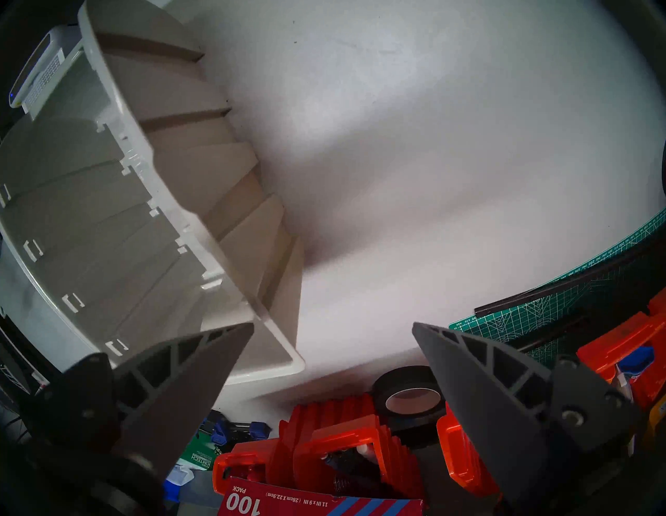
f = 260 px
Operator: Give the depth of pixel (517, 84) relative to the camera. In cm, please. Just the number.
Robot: 15.7
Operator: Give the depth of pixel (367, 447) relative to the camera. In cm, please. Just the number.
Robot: 23.2
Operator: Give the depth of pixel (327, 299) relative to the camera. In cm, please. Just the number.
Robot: 27.6
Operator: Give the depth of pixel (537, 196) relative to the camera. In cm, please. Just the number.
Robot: 20.3
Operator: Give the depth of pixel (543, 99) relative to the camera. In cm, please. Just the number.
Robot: 16.0
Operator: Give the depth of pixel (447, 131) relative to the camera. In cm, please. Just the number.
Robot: 18.1
